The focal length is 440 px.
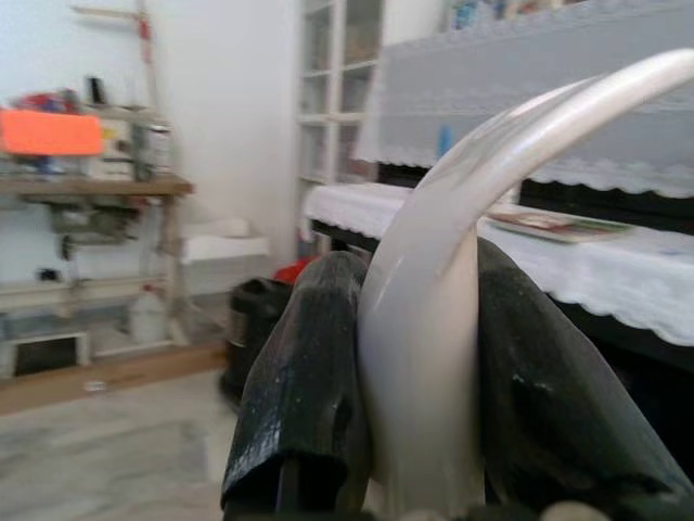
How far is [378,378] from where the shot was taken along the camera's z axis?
0.065m

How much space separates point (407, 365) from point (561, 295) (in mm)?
834

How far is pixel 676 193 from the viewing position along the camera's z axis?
883 millimetres

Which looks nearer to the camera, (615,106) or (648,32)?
(615,106)

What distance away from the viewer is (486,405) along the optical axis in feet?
0.210

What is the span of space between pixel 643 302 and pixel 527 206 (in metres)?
0.440

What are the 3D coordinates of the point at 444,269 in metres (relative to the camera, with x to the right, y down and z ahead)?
(0.014, 0.002, 0.060)

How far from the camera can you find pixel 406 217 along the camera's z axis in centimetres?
6.7

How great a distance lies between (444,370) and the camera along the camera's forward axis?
63 millimetres

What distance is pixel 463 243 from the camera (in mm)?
61

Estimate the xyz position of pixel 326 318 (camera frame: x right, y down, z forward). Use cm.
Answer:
(-0.3, 0.9, 6.5)

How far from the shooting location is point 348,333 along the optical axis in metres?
0.065

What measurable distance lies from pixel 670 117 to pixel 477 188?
42.21 inches

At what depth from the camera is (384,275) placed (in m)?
0.064

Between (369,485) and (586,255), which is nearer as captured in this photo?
(369,485)

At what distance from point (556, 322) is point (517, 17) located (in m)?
1.314

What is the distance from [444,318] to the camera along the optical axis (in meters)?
0.062

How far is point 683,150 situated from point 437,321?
41.91 inches

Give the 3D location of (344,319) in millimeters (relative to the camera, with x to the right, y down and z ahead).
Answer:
(0, 10, 66)

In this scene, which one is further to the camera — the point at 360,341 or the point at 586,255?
the point at 586,255
